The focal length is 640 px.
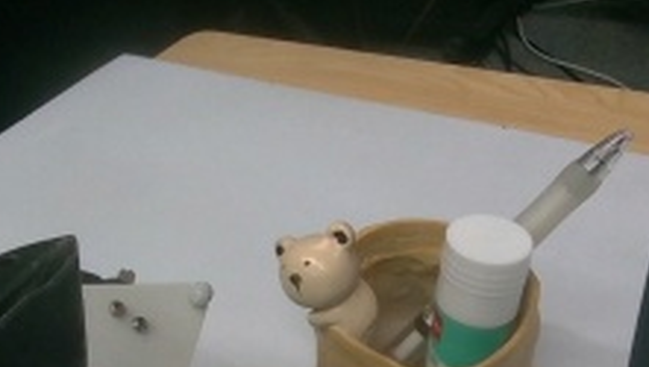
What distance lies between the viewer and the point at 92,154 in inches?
19.36

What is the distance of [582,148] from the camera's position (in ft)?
1.261

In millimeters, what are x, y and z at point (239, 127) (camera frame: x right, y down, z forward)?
(-64, -41, 481)

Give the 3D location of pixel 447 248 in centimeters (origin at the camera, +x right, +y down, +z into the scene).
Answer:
(3.7, 2.0, 19.2)

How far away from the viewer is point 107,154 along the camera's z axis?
1.600 feet

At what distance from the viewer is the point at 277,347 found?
30.6 cm

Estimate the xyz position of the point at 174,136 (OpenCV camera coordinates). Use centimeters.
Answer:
(-11.5, -3.6, 48.9)

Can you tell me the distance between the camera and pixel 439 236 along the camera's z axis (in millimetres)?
242

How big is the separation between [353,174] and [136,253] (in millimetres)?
144

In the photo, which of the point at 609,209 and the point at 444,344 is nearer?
the point at 444,344

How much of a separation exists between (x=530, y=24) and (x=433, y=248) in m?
1.744

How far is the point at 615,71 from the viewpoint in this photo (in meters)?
1.580

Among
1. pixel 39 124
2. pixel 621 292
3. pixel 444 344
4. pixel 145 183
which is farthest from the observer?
pixel 39 124

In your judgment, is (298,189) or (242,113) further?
(242,113)

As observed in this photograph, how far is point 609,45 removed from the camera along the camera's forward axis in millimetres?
1681

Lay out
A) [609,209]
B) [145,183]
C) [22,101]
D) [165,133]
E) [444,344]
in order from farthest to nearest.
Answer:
[22,101], [165,133], [145,183], [609,209], [444,344]

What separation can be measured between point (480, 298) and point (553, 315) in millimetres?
122

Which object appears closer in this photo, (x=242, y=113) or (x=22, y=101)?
(x=242, y=113)

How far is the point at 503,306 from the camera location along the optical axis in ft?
0.623

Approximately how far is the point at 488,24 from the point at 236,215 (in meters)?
1.470

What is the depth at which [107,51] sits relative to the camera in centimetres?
129.3

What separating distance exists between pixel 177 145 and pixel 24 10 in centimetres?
81.5

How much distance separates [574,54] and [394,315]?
5.244 feet
